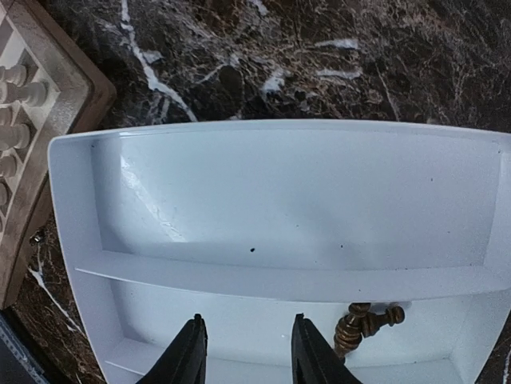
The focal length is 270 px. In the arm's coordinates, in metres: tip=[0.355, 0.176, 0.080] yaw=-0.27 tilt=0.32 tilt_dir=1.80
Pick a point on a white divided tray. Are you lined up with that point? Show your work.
White divided tray: pixel (245, 224)
Going straight down, the gripper lands at: (262, 282)
Gap right in the picture ≈ -0.012 m
Gap up in the picture ≈ 0.024 m
Picture right, in the arm's axes = (cos(yaw), sin(yaw)) = (cos(-0.27), sin(-0.27)) = (0.964, -0.267)
Picture up, in the arm's axes = (-sin(yaw), cos(yaw)) = (0.267, 0.964)
Move = gap right × picture right + gap up × picture up = -0.012 × (0.964, -0.267) + 0.024 × (0.267, 0.964) = (-0.005, 0.026) m
New position = tip + move = (0.355, 0.176) + (-0.005, 0.026) = (0.350, 0.202) m
Distance to move = √((-0.005)² + 0.026²) = 0.026 m
Lined up (within 0.02 m)? 0.026 ≥ 0.02, so no
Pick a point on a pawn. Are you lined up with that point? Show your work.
Pawn: pixel (9, 170)
Going straight down, the gripper lands at: (262, 282)
Gap right in the picture ≈ -0.183 m
Gap up in the picture ≈ 0.059 m
Picture right, in the arm's axes = (cos(yaw), sin(yaw)) = (cos(-0.27), sin(-0.27)) = (0.964, -0.267)
Picture up, in the arm's axes = (-sin(yaw), cos(yaw)) = (0.267, 0.964)
Move = gap right × picture right + gap up × picture up = -0.183 × (0.964, -0.267) + 0.059 × (0.267, 0.964) = (-0.161, 0.106) m
New position = tip + move = (0.355, 0.176) + (-0.161, 0.106) = (0.194, 0.282) m
Distance to move = √((-0.161)² + 0.106²) = 0.193 m
Lined up (within 0.02 m)? 0.193 ≥ 0.02, so no
